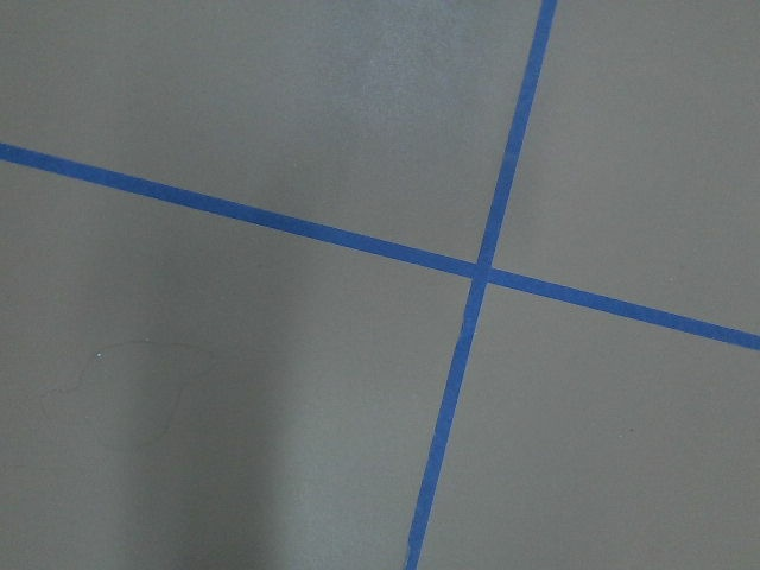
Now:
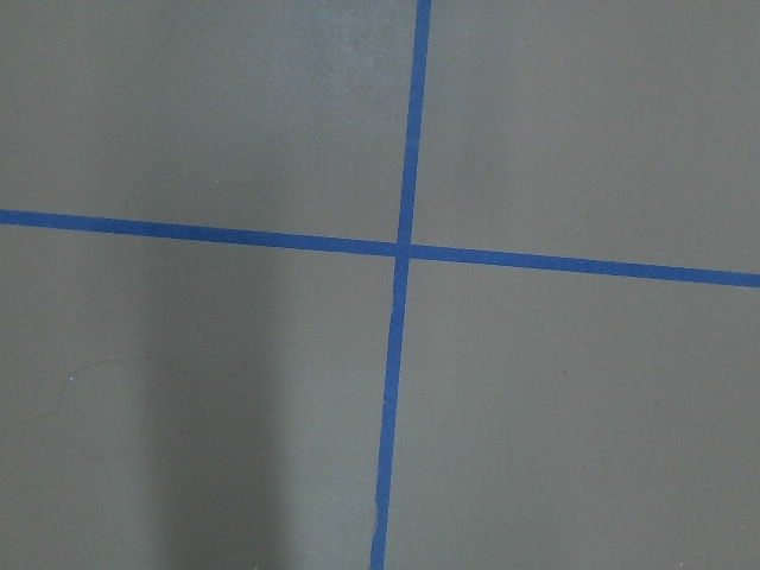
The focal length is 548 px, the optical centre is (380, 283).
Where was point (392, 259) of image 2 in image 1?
[468, 280]
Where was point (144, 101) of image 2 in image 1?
[228, 63]
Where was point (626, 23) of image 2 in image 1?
[755, 68]
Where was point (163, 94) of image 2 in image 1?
[250, 59]
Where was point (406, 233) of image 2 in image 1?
[488, 254]
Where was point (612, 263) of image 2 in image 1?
[700, 321]
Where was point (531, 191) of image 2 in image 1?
[627, 231]
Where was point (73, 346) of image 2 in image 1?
[105, 319]
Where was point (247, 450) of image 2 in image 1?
[278, 464]
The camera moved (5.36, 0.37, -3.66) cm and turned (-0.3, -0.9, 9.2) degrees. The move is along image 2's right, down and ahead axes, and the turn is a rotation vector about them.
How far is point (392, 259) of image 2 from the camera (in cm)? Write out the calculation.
Match in image 1: (468, 280)
Lens distortion: small
With the camera's turn undone = (468, 280) rotated by (0.3, 0.9, -9.2) degrees = (475, 262)
Shift in x = 475 − 392 = 83 px
Pixels from centre = 475 − 380 = 95 px
Depth = (focal length × move right − pixels from centre × move ahead) / shift = (548 × 5.36 − 95 × (-3.66)) / 83 = (2937.28 − (-347.7)) / 83 = 3284.98 / 83 = 39.6 cm
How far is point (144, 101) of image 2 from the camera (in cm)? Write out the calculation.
Match in image 1: (228, 63)
Lens distortion: small
With the camera's turn undone = (228, 63) rotated by (0.3, 0.9, -9.2) degrees = (204, 87)
Shift in x = 204 − 144 = 60 px
Pixels from centre = 204 − 380 = -176 px
Depth = (focal length × move right − pixels from centre × move ahead) / shift = (548 × 5.36 − (-176) × (-3.66)) / 60 = (2937.28 − 644.16) / 60 = 2293.12 / 60 = 38.2 cm
